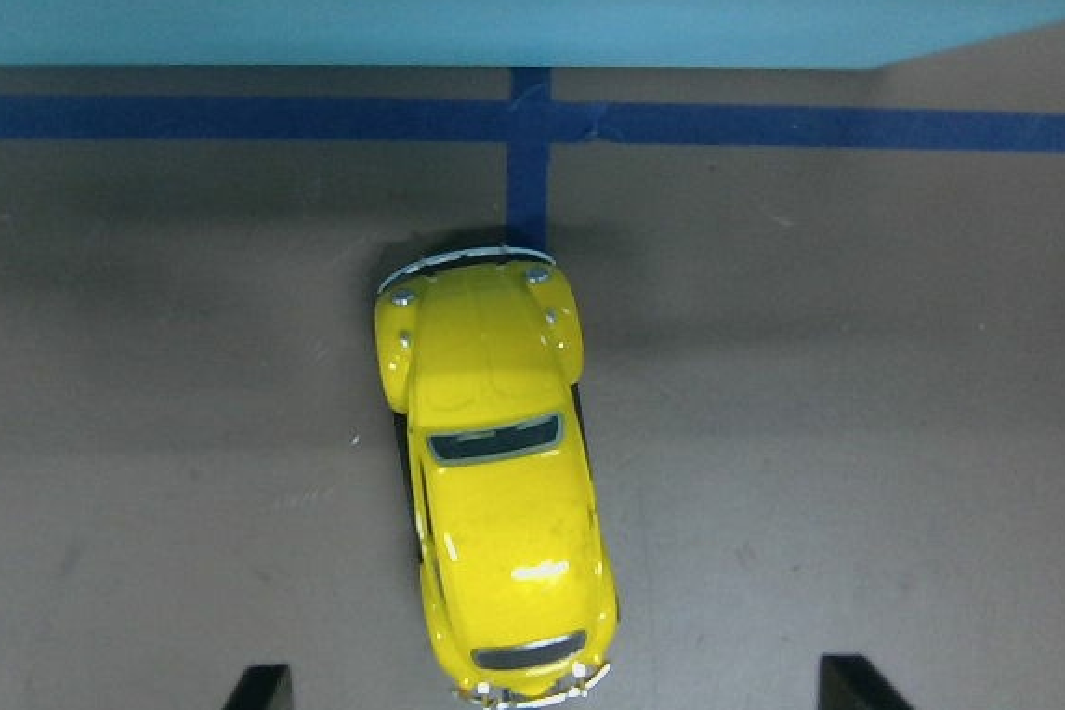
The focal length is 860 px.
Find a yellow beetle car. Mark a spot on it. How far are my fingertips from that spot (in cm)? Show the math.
Where the fingertips would meet: at (550, 683), depth ≈ 16.0 cm
Yellow beetle car: at (474, 324), depth ≈ 19.5 cm
Ahead = object depth - fingertip depth = 19.5 - 16.0 = 3.5 cm
Right of the fingertips ≈ -1.5 cm
Down from the fingertips ≈ -6.8 cm
Distance = sqrt(ahead^2 + right^2 + down^2) = sqrt(3.5^2 + (-1.5)^2 + (-6.8)^2) = 7.8 cm
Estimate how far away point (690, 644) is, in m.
0.237
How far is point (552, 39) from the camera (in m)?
0.174
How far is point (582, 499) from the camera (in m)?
0.192
